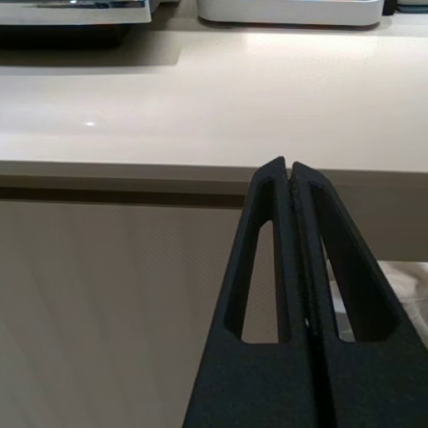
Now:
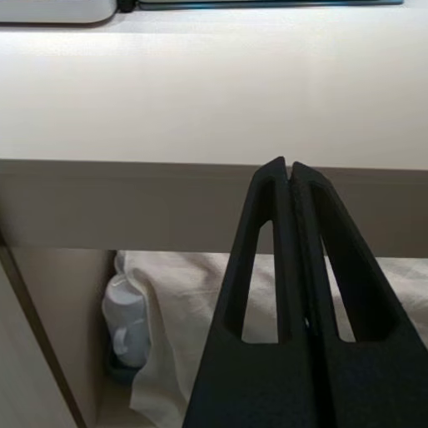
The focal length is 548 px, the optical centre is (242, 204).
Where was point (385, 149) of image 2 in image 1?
out of view
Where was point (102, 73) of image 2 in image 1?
[417, 79]
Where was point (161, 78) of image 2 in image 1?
out of view
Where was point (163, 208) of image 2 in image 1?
out of view
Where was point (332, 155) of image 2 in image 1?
out of view
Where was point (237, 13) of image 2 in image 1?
out of view
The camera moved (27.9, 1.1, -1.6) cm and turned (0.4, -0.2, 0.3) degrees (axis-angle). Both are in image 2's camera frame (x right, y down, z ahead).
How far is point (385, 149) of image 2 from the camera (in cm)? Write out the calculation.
Match in image 1: out of view, so can't triangulate
Depth ≈ 40.7 cm
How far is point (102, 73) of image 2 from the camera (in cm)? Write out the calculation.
Match in image 1: (417, 79)
Lens distortion: small
With the camera's turn undone = (417, 79) rotated by (-0.4, 0.2, -0.3) degrees = (418, 82)
Shift in x = 418 - 102 = 316 px
Pixels from centre = 418 - 242 = 176 px
Depth = (focal length · move right - pixels from centre · move ahead) / shift = (548 · 27.9 - 176 · (-1.6)) / 316 = (15289.2 - (-281.6)) / 316 = 15570.8 / 316 = 49.3 cm
